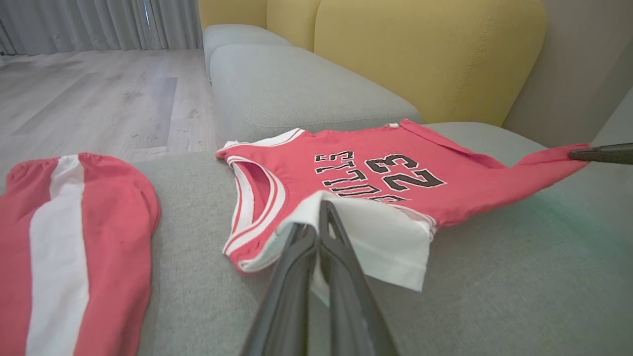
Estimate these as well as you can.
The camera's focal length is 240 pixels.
1. the yellow backrest at (420, 54) further from lens than the garment at (376, 173)
a. No b. Yes
b
2. Give me the range from the camera to the point at (527, 147).
a. 0.503 m b. 0.273 m c. 0.923 m
a
3. If you measured from the camera, would the point at (281, 192) or the point at (67, 101) be closer?
a. the point at (281, 192) b. the point at (67, 101)
a
4. Which is the more distant of the point at (68, 294) and the point at (215, 231)?
a. the point at (215, 231) b. the point at (68, 294)
a
5. how far away is the point at (64, 105) from the camera in this shot
a. 0.946 m b. 1.361 m c. 1.959 m d. 0.657 m
b
6. Find the distance between the point at (255, 200) and the camera.
a. 0.057 m b. 0.160 m c. 0.270 m d. 0.095 m
c
